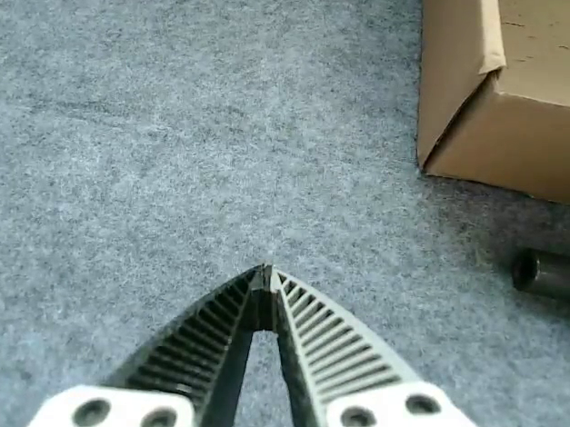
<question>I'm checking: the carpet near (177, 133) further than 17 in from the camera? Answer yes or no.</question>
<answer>No.</answer>
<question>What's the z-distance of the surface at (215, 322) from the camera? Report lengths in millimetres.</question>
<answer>Around 99 mm.</answer>
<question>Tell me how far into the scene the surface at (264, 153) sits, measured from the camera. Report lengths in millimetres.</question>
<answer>Around 189 mm.</answer>
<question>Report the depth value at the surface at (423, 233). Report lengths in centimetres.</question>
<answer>Around 17.6 cm.</answer>
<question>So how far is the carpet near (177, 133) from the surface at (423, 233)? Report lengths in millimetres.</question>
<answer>Around 120 mm.</answer>
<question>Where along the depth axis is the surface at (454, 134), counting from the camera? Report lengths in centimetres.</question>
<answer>Around 15.6 cm.</answer>
